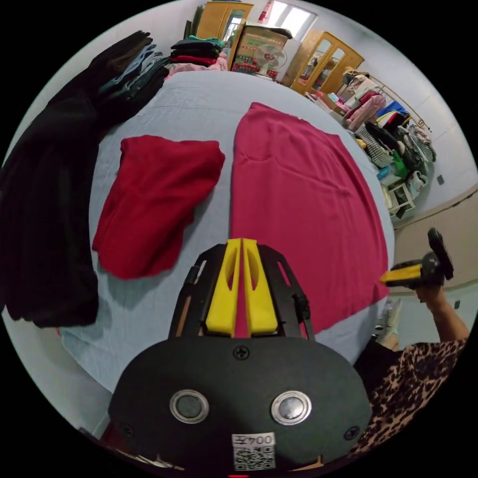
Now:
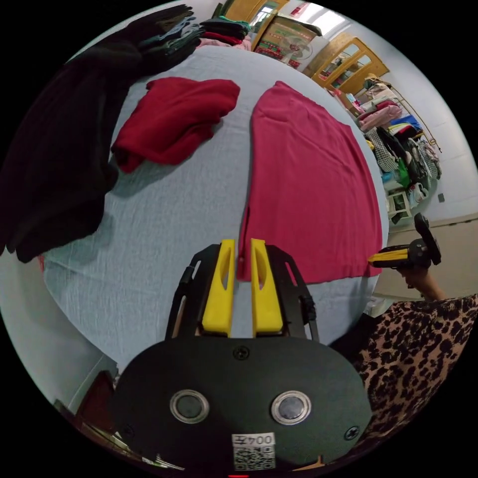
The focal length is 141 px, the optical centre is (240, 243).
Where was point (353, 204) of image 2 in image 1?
[352, 233]
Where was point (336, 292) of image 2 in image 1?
[338, 334]
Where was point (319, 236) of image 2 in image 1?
[313, 287]
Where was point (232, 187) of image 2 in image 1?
hidden
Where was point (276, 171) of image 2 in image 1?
[257, 227]
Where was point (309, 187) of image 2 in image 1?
[298, 234]
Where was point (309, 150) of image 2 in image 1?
[296, 185]
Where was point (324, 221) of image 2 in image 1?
[319, 268]
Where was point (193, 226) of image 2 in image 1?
hidden
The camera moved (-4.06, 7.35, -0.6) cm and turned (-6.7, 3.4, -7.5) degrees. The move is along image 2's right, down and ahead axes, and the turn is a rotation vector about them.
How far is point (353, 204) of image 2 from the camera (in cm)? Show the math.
In image 1: (352, 233)
Lens distortion: too large to triangulate
Estimated depth ~ 27.3 cm
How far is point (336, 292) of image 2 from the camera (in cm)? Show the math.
In image 1: (338, 334)
Lens distortion: too large to triangulate
Estimated depth ~ 23.7 cm
